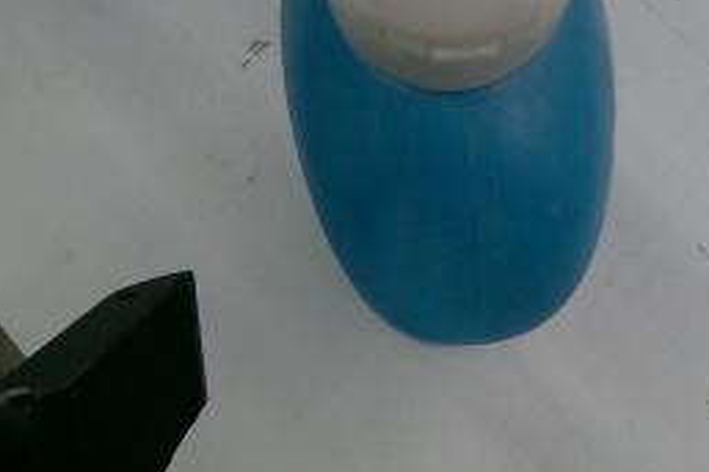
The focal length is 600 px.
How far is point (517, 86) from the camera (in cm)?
8.1
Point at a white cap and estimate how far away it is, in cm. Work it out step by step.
Pixel: (445, 1)
Endpoints: (335, 12), (561, 12)
Size in pixels = 561 − 335 = 226 px
True size ≈ 2.6 cm
Depth = focal length × true size ÷ size in pixels = 600 × 2.6 ÷ 226 = 6.9 cm
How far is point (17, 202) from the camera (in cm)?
26.0
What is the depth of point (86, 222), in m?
0.258
